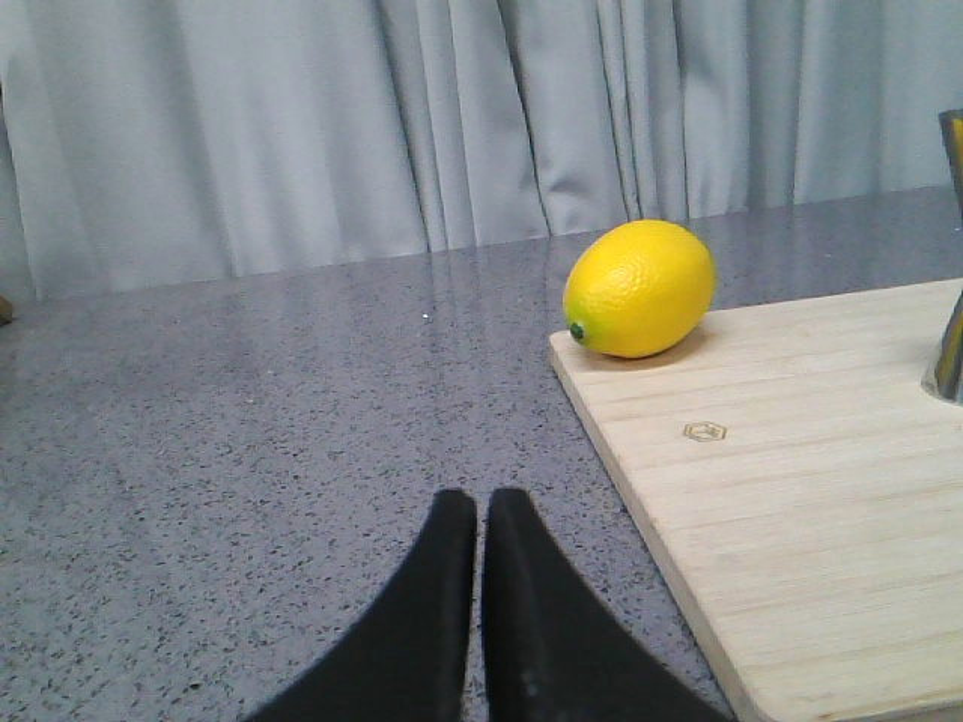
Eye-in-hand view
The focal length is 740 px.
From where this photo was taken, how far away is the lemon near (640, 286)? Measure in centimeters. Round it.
35 centimeters

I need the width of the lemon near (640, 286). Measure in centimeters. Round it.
7 centimeters

